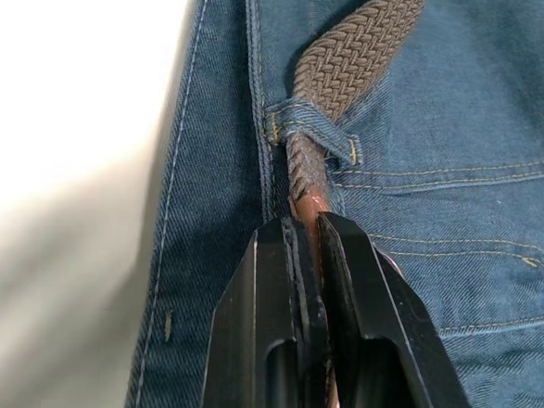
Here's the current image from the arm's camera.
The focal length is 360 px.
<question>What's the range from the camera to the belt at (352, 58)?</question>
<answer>0.124 meters</answer>
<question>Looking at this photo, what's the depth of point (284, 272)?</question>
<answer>0.066 meters</answer>
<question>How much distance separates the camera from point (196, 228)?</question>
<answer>0.112 meters</answer>
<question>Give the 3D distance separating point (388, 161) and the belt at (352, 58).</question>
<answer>0.040 meters</answer>
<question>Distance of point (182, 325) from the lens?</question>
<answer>0.105 meters</answer>
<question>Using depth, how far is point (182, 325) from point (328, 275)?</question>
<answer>0.052 meters</answer>
